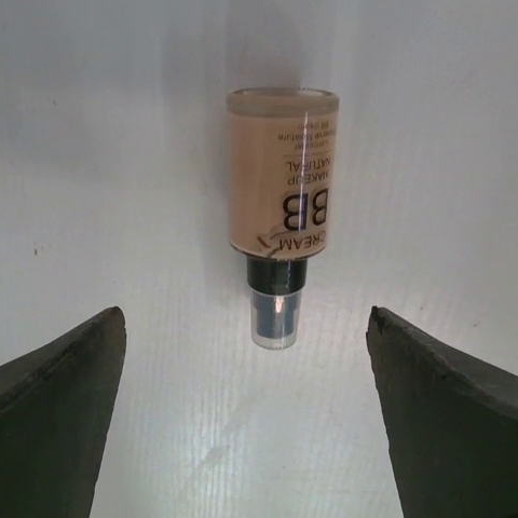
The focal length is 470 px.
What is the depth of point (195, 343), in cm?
21.3
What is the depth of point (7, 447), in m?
0.076
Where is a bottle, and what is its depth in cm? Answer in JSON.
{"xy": [281, 118], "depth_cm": 13.7}
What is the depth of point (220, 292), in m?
0.202
